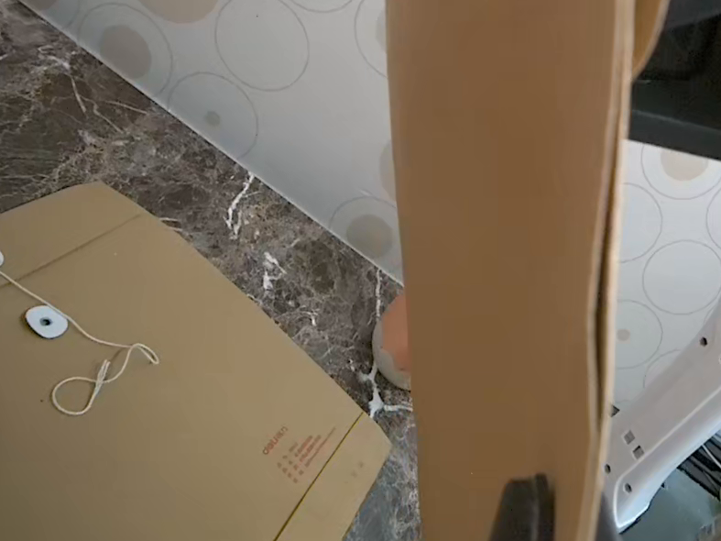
Q: How far away from the viewer does the spot at [482, 538] sit?
A: Around 99 mm.
Q: So which is further, the spot at [237, 483] or the spot at [49, 96]?
A: The spot at [49, 96].
Q: Calculate the distance from the spot at [49, 96] to the spot at [258, 291].
A: Around 247 mm.
Q: From the viewpoint of this shot, is the spot at [651, 323] under 1400 mm away?
A: Yes.
Q: The spot at [12, 447] vs the spot at [143, 282]: is the first one farther from the camera?
A: No.
Q: I need to know: is the spot at [258, 291] over 2000 mm from the camera?
A: No.
Q: How far are the spot at [651, 323] and the spot at [482, 538] from each other?
A: Around 753 mm.
